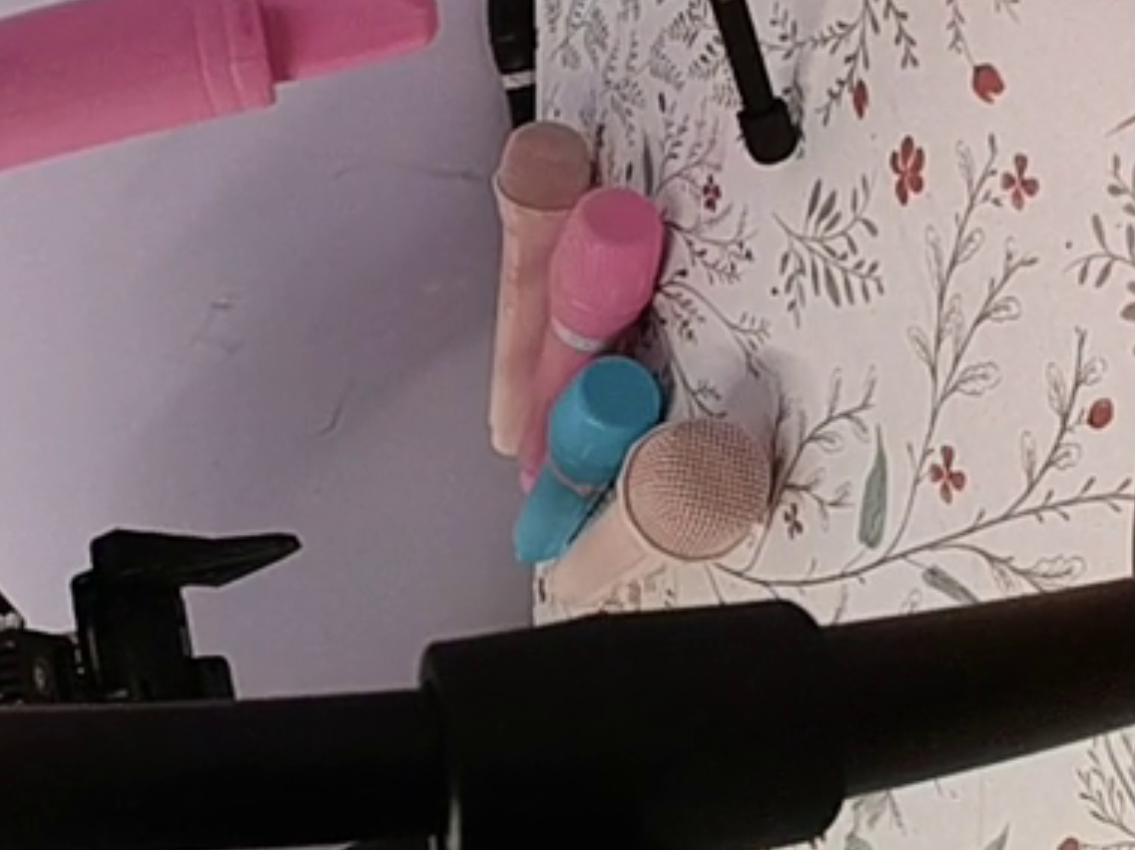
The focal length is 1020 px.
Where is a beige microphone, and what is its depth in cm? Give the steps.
Location: (693, 492)
Opposite edges: (631, 453), (671, 559)
Apparent size = √((671 - 631)² + (559 - 453)²) = 113 px
Real size ≈ 3.7 cm
Depth = focal length · real size / apparent size = 1020 · 3.7 / 113 = 33.4 cm
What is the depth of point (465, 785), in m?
0.073
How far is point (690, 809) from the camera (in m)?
0.076
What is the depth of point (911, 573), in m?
0.258
